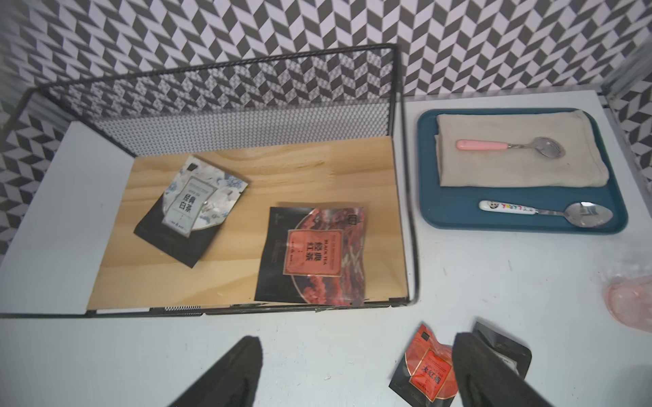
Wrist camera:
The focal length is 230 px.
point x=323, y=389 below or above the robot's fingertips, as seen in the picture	Below.
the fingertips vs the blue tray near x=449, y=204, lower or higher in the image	Lower.
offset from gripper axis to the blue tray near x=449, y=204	184 mm to the right; 74 mm down.
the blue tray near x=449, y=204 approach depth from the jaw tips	289 mm.
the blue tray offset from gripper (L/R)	184 mm to the right.
